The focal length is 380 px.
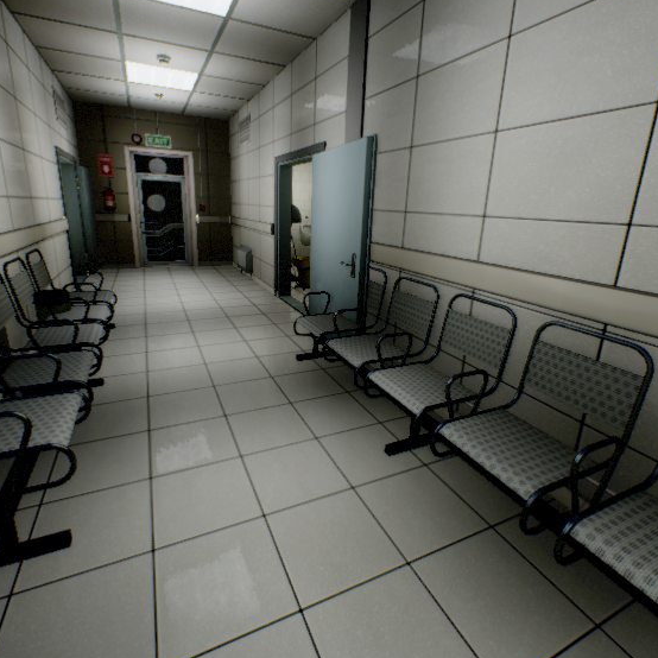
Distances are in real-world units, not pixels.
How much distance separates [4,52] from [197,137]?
500cm

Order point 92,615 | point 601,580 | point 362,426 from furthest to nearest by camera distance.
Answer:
point 362,426 → point 601,580 → point 92,615

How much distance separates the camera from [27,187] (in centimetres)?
393

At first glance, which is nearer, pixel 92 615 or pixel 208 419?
pixel 92 615

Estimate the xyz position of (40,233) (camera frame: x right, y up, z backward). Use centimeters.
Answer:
(-314, 105, -409)

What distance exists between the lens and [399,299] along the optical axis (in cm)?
310

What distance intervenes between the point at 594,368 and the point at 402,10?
290cm

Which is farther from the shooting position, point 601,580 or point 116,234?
point 116,234

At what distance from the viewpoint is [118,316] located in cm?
497

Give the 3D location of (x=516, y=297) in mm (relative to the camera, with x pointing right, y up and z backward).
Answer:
(1062, 185, -2155)

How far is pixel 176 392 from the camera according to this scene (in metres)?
3.09

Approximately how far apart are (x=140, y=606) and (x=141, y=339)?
3.17m

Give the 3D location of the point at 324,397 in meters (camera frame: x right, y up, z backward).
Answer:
(-0.03, -0.54, -3.11)

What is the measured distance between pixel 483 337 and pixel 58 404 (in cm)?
239

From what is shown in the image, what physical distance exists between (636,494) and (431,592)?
88cm

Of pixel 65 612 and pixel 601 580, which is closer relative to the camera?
pixel 65 612

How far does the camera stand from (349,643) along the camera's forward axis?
1.41 meters

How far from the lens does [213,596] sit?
5.06 feet

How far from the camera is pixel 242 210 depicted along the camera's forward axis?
7.95 m

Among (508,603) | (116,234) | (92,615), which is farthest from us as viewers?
(116,234)

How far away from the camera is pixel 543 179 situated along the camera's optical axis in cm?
197

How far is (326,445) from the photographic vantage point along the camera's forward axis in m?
2.49

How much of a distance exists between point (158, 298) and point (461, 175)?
16.4 feet
